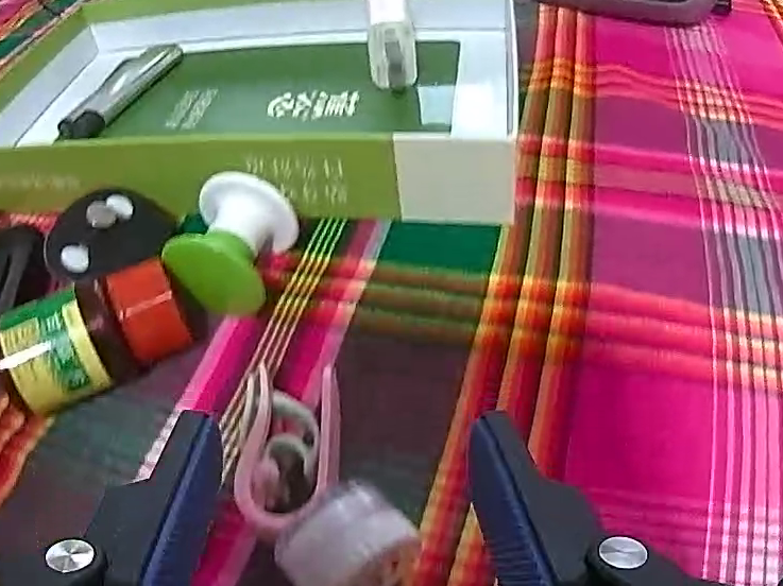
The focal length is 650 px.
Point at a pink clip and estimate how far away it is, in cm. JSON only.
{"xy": [304, 445], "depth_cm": 14.8}
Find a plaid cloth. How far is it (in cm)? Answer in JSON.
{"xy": [753, 315], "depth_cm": 16.8}
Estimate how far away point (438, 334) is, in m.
0.184
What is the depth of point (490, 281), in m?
0.194
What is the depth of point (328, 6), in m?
0.315
